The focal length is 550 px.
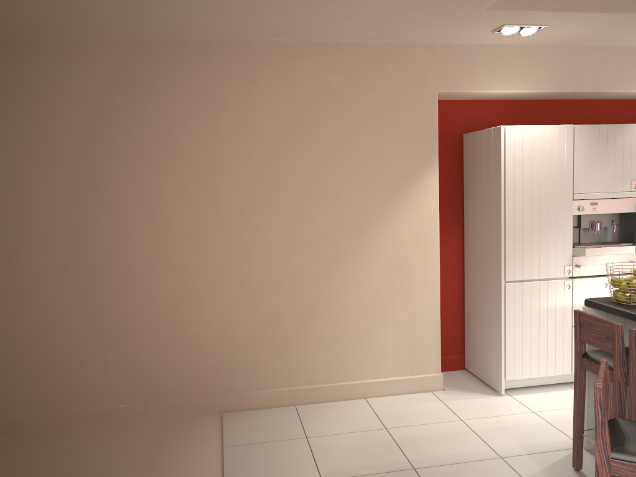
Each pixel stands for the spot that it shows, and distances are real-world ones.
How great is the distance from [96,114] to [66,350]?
6.04 ft

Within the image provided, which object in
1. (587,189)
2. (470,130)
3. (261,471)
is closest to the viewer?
(261,471)

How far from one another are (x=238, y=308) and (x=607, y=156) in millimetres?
3352

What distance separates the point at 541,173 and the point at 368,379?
7.43 ft

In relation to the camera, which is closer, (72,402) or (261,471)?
(261,471)

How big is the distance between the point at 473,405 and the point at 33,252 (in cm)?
367

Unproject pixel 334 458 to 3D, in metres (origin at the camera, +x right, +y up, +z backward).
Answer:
(0.11, -1.50, -3.71)

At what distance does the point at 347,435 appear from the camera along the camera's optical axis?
159 inches

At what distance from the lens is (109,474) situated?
3632mm

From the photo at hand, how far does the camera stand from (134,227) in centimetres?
431

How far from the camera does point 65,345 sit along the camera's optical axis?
14.1 ft

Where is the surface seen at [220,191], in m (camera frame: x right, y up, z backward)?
(-0.78, 0.35, -4.41)

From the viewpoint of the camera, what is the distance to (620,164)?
4.68 m

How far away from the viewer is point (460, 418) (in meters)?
4.27

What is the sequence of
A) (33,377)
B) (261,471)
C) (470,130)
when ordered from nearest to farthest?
1. (261,471)
2. (33,377)
3. (470,130)

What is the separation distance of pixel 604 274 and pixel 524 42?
2.15 meters

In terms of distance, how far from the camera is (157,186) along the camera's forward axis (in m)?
4.32

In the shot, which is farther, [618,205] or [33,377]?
[618,205]

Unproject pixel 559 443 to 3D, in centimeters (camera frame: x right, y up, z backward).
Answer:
(167, -144, -381)

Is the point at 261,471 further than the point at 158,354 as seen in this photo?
No

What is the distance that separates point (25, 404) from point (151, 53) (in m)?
2.88

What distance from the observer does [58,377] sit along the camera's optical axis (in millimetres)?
4300

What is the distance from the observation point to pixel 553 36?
459 cm
